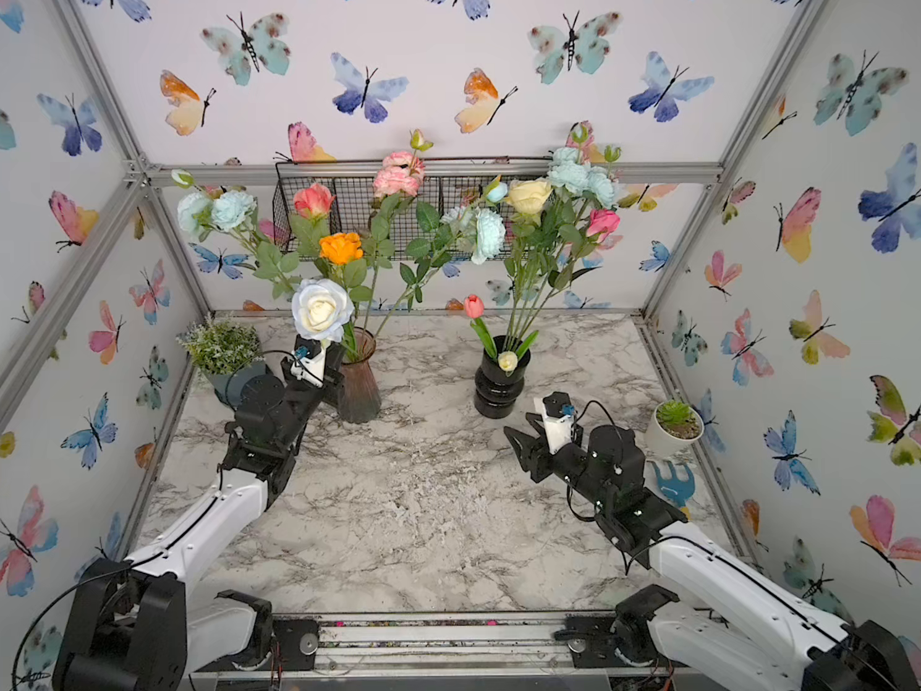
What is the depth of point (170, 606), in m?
0.41
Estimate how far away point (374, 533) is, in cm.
87.2
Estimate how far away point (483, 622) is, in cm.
78.4
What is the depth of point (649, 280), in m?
1.18
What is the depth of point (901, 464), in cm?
62.3
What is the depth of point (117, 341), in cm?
92.6
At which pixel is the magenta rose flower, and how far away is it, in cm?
(603, 222), 78.2 cm
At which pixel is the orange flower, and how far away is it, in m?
(341, 248), 0.814 m
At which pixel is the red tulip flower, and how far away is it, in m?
(475, 306), 0.823 m
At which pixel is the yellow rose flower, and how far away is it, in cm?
(527, 196), 78.5 cm
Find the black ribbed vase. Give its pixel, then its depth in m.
(501, 371), 0.788 m
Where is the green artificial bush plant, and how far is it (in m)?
(220, 347), 0.934 m
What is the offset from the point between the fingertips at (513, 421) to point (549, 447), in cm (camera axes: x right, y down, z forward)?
3.2, 2.7, -9.9
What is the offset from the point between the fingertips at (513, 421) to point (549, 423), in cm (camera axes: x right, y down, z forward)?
2.8, -1.2, -10.9
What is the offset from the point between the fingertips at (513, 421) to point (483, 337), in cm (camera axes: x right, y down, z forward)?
-3.8, -14.8, 8.9
